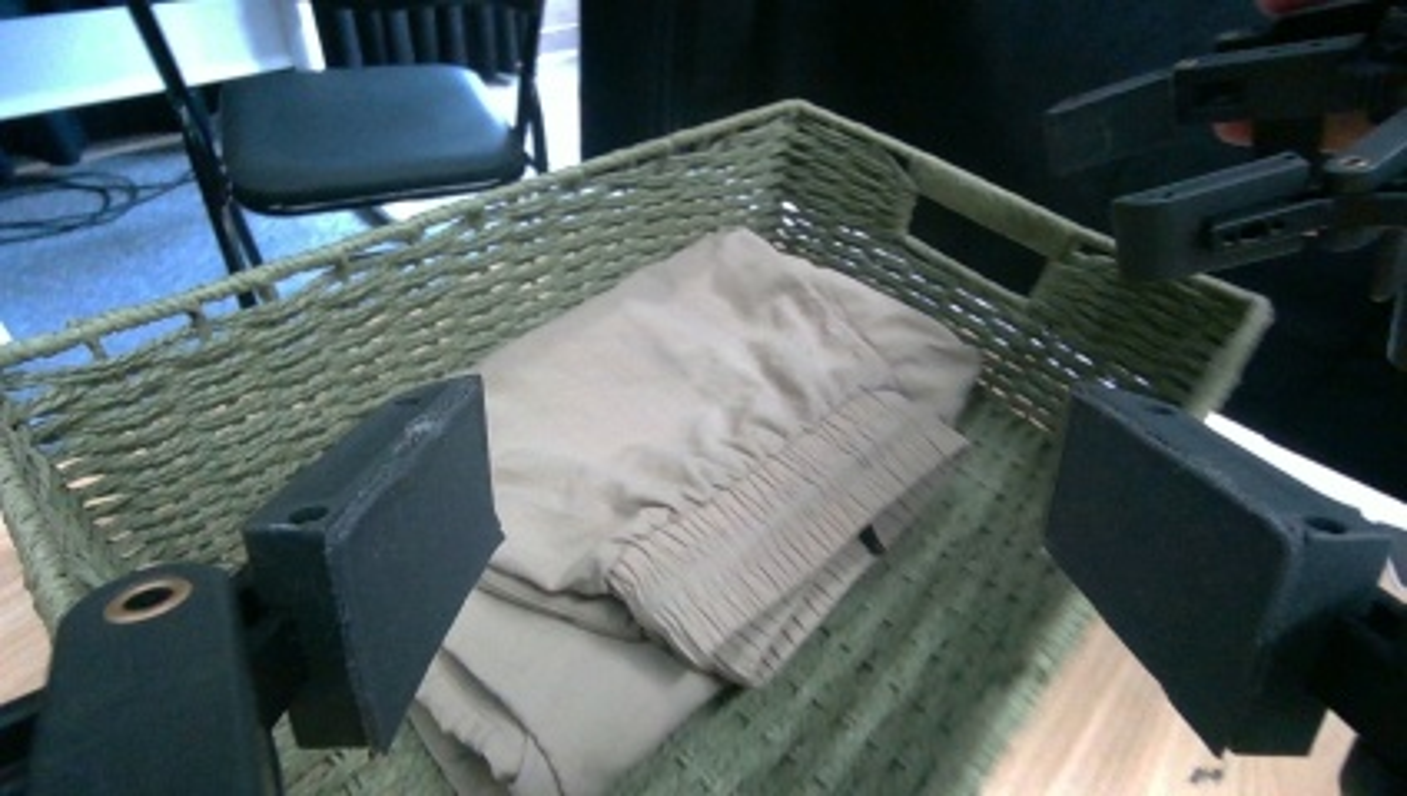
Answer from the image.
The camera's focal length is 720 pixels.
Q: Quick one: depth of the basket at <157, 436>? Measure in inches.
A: Roughly 9.4 inches.
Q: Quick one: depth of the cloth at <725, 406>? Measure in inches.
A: Roughly 13.5 inches.
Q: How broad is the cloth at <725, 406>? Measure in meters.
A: My estimate is 0.179 meters.
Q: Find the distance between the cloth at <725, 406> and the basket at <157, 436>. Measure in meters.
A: Approximately 0.219 meters.
